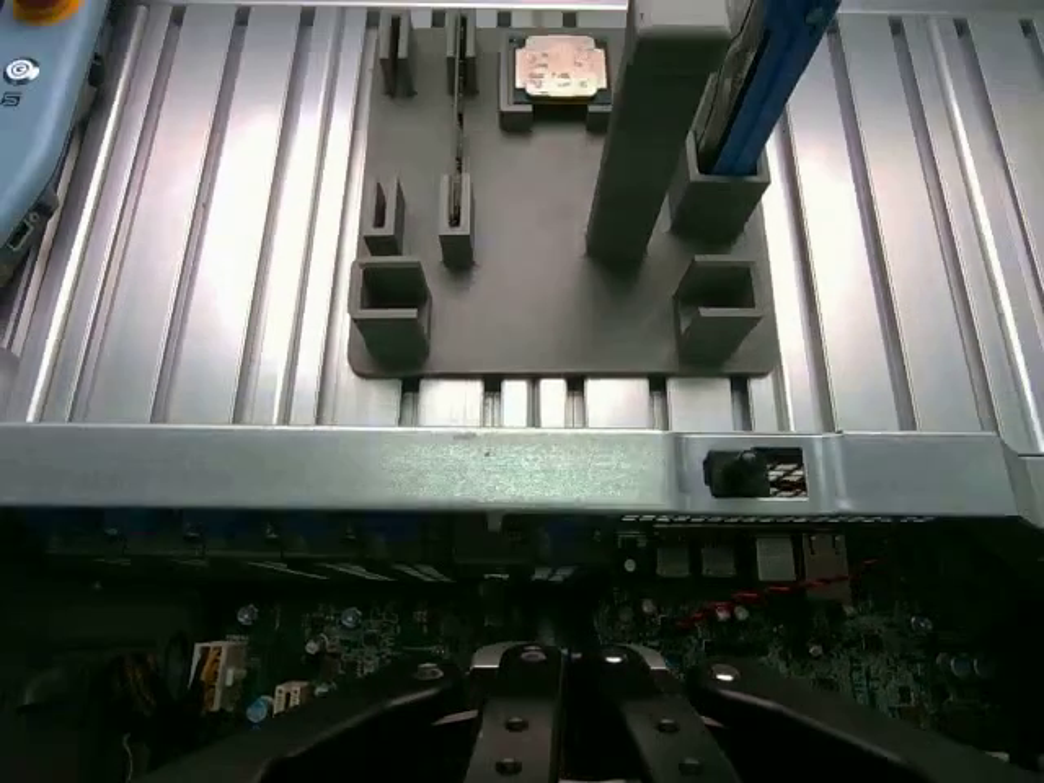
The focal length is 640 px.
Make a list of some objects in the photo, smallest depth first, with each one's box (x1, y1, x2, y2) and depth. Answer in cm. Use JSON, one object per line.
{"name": "black rocker switch", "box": [703, 450, 770, 498], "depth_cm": 12.5}
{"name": "blue plastic part", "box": [356, 514, 424, 542], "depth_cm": 15.3}
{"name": "blue plastic part", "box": [103, 509, 161, 537], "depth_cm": 15.6}
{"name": "blue plastic part", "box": [711, 0, 840, 176], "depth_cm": 22.9}
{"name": "green circuit board", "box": [227, 582, 1003, 749], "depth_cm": 25.2}
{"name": "blue plastic part", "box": [0, 0, 108, 245], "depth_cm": 32.3}
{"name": "metal computer chip", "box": [515, 34, 607, 101], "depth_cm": 35.3}

